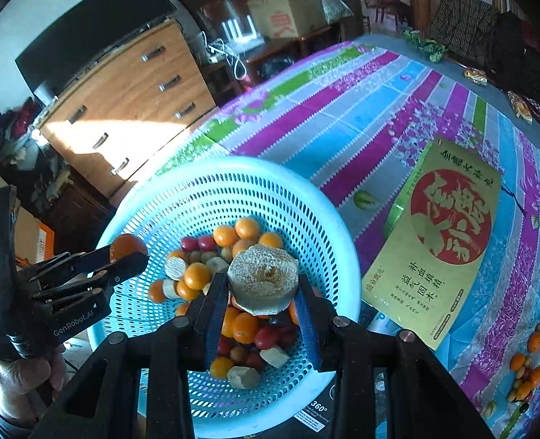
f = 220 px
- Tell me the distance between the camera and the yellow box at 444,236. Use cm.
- 18.8 centimetres.
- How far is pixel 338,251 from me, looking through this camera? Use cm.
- 21.5 centimetres.
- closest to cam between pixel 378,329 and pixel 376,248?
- Pixel 378,329.
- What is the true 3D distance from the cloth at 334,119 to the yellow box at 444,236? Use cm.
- 35.8 centimetres.
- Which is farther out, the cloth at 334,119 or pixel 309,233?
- The cloth at 334,119.
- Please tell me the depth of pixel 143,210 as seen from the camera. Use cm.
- 30.0 centimetres.
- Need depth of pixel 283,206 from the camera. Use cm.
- 30.0 centimetres.
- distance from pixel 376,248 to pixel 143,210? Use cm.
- 35.5 centimetres.
